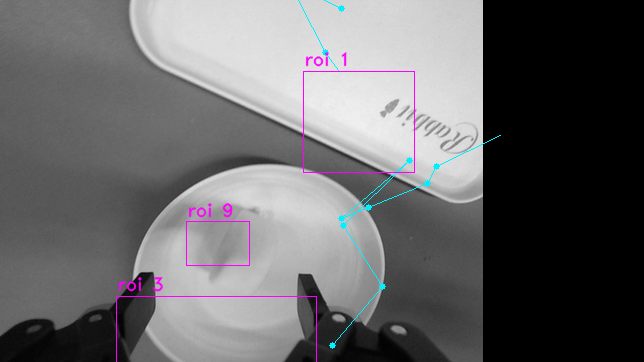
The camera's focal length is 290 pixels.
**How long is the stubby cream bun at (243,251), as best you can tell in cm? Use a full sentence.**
End to end, the stubby cream bun at (243,251) spans about 6.1 cm.

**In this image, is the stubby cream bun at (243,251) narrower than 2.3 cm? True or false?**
false

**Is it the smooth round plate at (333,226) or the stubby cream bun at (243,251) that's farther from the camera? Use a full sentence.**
From the camera's viewpoint, the farther of the smooth round plate at (333,226) and the stubby cream bun at (243,251) is the smooth round plate.

